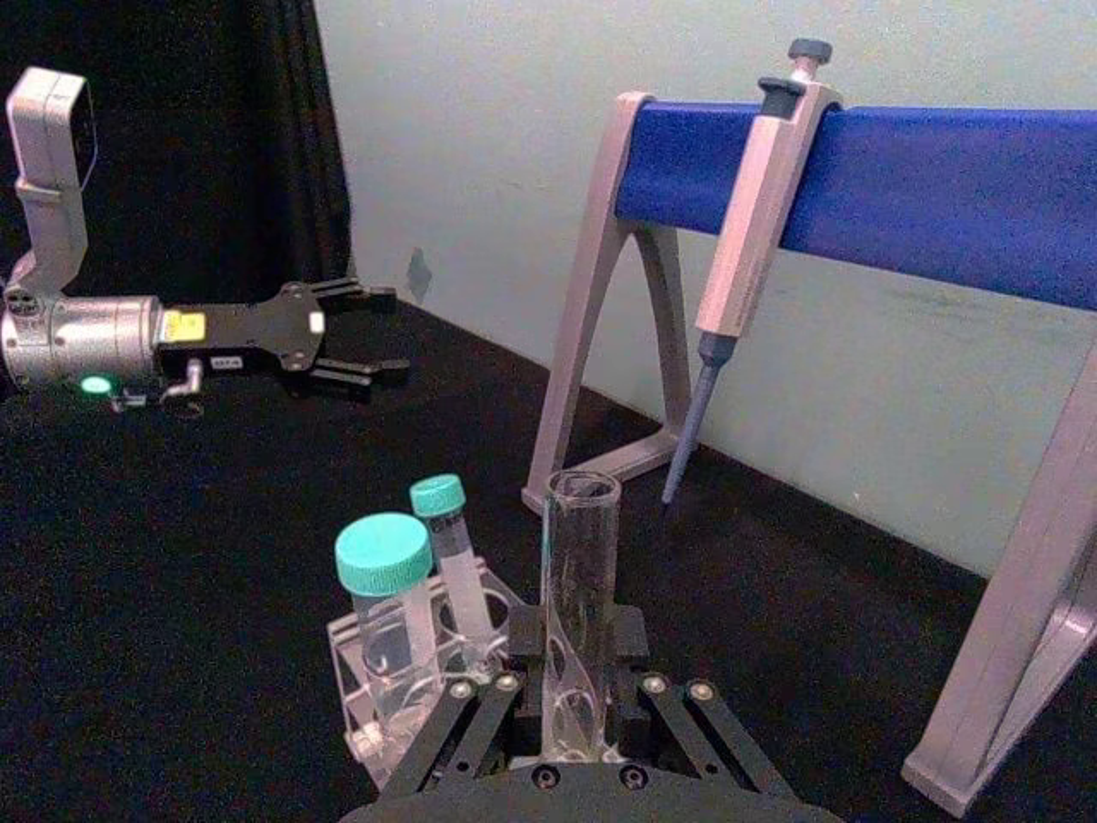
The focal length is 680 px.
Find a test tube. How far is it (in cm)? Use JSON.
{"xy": [436, 496], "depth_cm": 27.4}
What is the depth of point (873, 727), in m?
0.32
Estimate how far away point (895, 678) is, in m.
0.35
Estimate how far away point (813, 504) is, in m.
0.49
